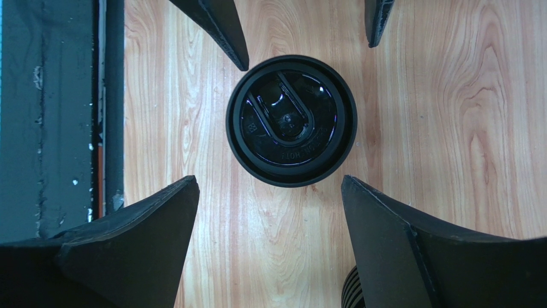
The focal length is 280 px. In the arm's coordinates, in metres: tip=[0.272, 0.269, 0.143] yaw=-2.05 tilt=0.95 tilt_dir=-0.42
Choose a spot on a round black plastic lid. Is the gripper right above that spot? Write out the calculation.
Round black plastic lid: pixel (291, 116)
Spot straight below the gripper: (273, 182)
Gap right in the picture: about 0.012 m
Gap up in the picture: about 0.041 m
Picture right, in the arm's axes = (cos(yaw), sin(yaw)) = (cos(-2.05), sin(-2.05)) = (-0.461, -0.887)
Picture up, in the arm's axes = (-sin(yaw), cos(yaw)) = (0.887, -0.461)
Move = gap right * picture right + gap up * picture up = 0.012 * (-0.461, -0.887) + 0.041 * (0.887, -0.461) = (0.031, -0.030) m
Target = tip + move = (0.272, 0.269) + (0.031, -0.030) = (0.303, 0.239) m
Distance to move = sqrt(0.031^2 + (-0.030)^2) = 0.043 m
Lined up (within 0.02 m)? 0.043 >= 0.02, so no
